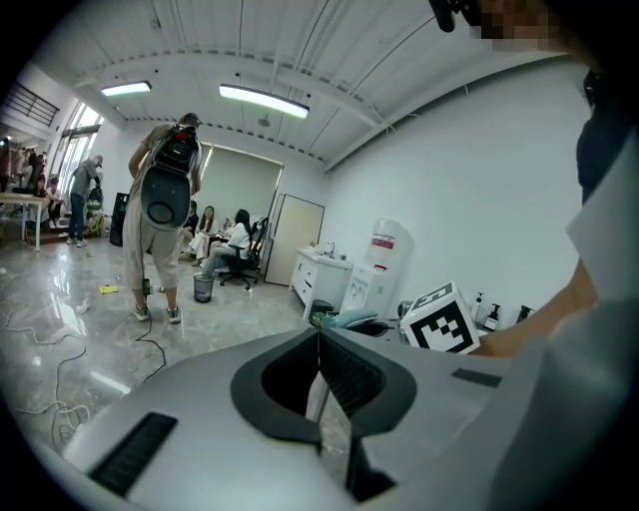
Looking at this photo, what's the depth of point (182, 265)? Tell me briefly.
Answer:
The depth is 2.25 m.
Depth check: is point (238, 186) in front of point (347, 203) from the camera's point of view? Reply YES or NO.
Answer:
NO
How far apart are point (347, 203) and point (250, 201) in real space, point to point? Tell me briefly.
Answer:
Straight line: 2.25 m.
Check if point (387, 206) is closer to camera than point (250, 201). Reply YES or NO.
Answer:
YES
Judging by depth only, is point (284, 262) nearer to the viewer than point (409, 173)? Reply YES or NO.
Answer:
NO
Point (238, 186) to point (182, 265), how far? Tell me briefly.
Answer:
Roughly 2.09 m.
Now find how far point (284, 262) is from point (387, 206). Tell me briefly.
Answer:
Approximately 2.18 m.
